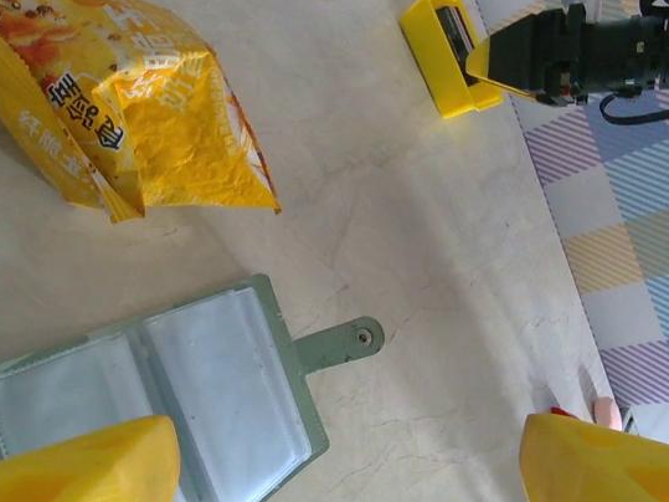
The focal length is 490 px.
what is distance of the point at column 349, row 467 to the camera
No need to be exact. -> 281 mm.
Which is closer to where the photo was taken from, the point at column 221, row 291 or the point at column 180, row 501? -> The point at column 180, row 501.
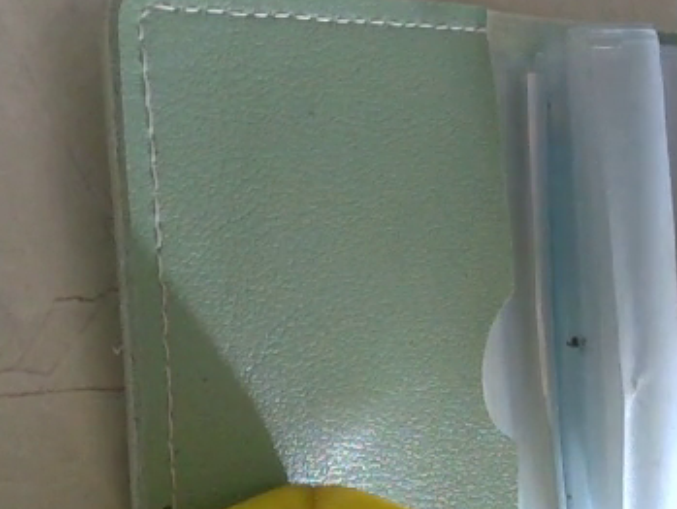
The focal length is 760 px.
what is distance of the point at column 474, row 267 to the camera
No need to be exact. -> 112 mm.
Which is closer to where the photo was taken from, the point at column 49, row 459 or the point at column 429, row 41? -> The point at column 49, row 459.
